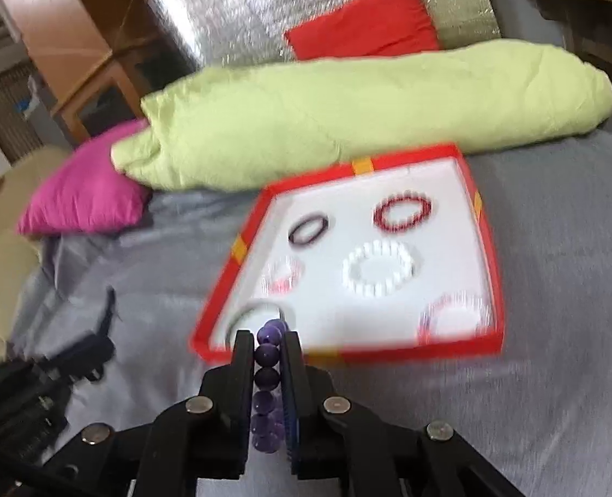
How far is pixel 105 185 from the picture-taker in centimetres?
62.5

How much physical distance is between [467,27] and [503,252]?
80.2 centimetres

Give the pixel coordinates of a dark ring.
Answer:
[310, 230]

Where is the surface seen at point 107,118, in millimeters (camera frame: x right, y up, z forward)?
(-687, 469, 971)

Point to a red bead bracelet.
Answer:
[402,211]

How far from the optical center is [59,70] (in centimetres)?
83.7

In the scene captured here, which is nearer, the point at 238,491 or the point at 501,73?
the point at 238,491

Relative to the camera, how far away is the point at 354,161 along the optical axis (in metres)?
0.425

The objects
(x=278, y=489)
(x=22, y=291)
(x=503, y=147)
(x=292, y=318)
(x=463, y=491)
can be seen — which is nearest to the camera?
(x=463, y=491)

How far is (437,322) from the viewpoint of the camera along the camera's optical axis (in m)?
0.236

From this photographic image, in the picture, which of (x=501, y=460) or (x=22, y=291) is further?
(x=22, y=291)

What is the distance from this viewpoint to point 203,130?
0.497 meters

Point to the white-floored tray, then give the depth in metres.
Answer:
[489, 251], 0.242 metres

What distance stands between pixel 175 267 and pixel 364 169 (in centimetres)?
31.1

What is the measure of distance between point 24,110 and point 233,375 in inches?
202.15

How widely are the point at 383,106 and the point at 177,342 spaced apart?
0.376m

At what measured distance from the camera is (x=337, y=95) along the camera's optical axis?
409mm

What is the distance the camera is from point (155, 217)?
68.0 centimetres

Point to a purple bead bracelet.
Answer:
[268, 382]

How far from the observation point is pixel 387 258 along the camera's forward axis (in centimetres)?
30.8

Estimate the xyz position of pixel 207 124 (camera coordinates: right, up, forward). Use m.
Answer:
(-0.154, 0.200, 0.496)

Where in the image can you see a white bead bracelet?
(379,273)
